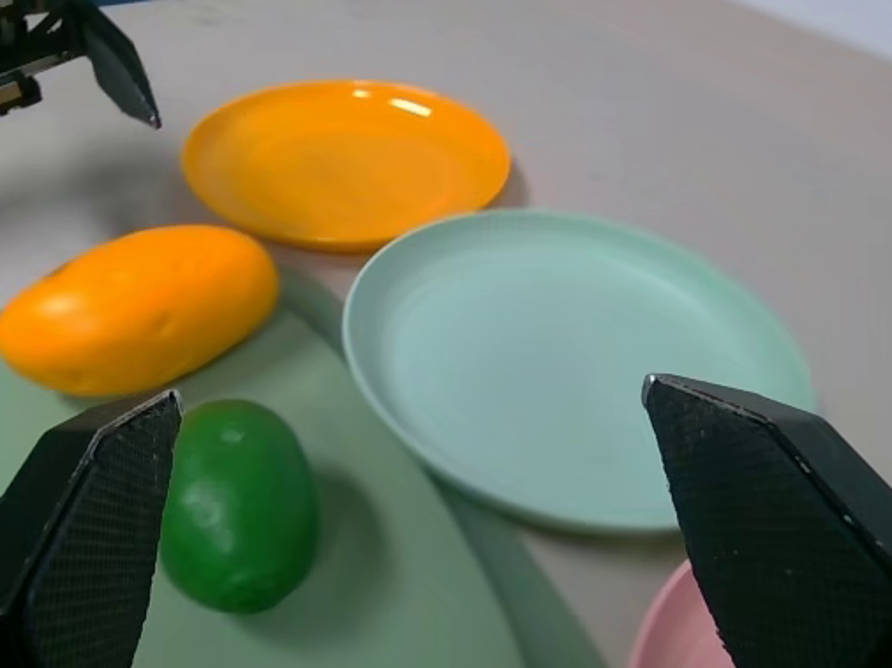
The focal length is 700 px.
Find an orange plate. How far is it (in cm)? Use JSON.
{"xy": [337, 166], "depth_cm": 41.7}
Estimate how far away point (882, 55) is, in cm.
57.7
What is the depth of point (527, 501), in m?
0.23
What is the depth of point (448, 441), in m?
0.27
